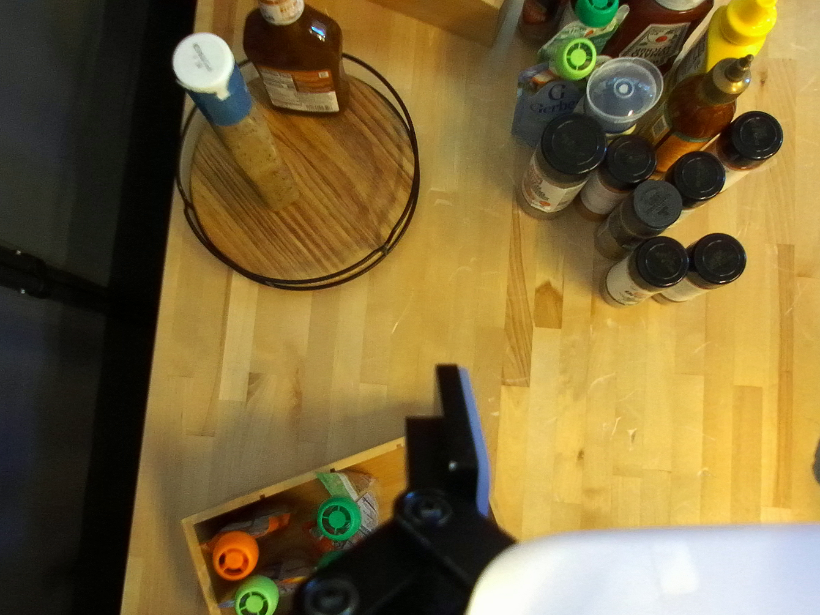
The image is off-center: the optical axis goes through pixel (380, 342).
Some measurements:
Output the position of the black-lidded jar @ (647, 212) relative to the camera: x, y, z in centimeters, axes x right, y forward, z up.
(22.4, 54.0, 11.0)

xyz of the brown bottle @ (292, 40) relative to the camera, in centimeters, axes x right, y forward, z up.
(-7.2, 52.3, 24.7)

